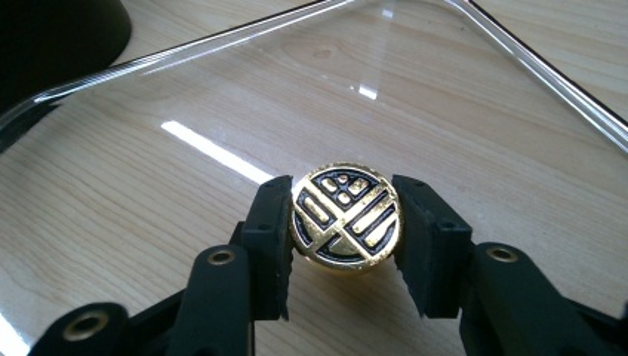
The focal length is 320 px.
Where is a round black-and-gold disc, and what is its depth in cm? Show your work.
Pixel: (345, 223)
Opposite edges: (345, 163), (345, 270)
Apparent size = 270 − 163 = 107 px
Real size ≈ 3.1 cm
Depth = focal length × real size ÷ apparent size = 320 × 3.1 ÷ 107 = 9.3 cm
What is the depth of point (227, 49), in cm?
18.2
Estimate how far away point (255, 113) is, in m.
0.157
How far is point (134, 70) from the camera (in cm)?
17.9
